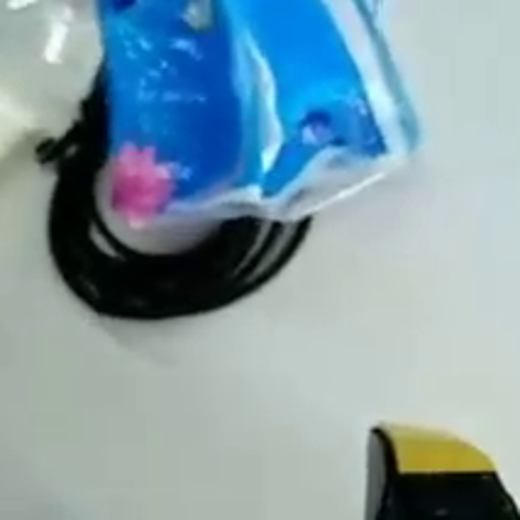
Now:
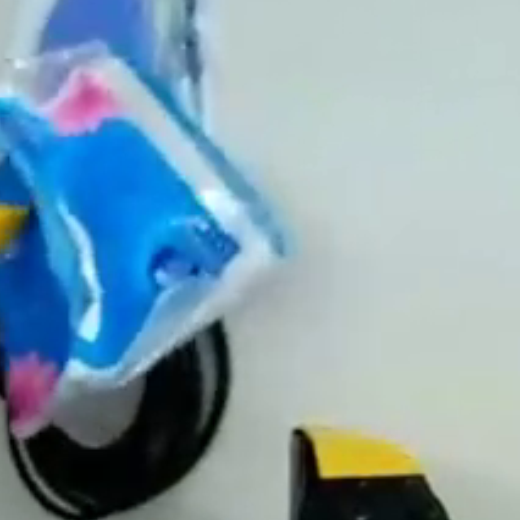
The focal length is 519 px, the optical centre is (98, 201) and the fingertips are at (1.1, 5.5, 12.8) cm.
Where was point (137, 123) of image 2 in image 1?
out of view
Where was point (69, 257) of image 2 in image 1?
[250, 81]
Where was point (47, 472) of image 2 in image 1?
[74, 255]
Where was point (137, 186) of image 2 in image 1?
[311, 47]
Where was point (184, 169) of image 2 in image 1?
[358, 57]
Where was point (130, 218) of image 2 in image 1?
[296, 70]
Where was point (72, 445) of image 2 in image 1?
[112, 240]
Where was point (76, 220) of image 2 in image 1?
[257, 49]
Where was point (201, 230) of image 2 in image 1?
[359, 113]
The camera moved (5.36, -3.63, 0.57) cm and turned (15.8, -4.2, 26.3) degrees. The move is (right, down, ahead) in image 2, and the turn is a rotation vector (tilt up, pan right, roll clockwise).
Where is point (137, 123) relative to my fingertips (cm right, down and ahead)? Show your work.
Match in image 1: out of view, so can't triangulate
Depth ≈ 17.7 cm
Right of the camera = (x - centre x) · depth / focal length = (137 - 98) · 17.7 / 519 = 1.3 cm
Down from the camera = (y - centre y) · depth / focal length = (123 - 201) · 17.7 / 519 = -2.7 cm
From the fingertips = (right, down, depth) - fingertips = (1.3, -2.7, 17.7) - (1.1, 5.5, 12.8) = (0.2, -8.2, 4.9) cm
Between the fingers? no
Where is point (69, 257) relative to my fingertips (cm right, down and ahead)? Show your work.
Match in image 1: (250, 81)
Lens distortion: small
Corrected for the turn = (250, 81) rotated by (-15.8, 4.2, -26.3) degrees = (248, 159)
Disparity in x = 248 - 69 = 179 px
Pixels from centre = 248 - 98 = 150 px
Depth = (focal length · move right - pixels from centre · move ahead) / disparity = (519 · 5.36 - 150 · 0.57) / 179 = (2781.84 - 85.5) / 179 = 2696.34 / 179 = 15.1 cm
Right of the camera = (x - centre x) · depth / focal length = (69 - 98) · 15.1 / 519 = -0.8 cm
Down from the camera = (y - centre y) · depth / focal length = (257 - 201) · 15.1 / 519 = 1.6 cm
From the fingertips = (right, down, depth) - fingertips = (-0.8, 1.6, 15.1) - (1.1, 5.5, 12.8) = (-1.9, -3.9, 2.3) cm
Between the fingers? no
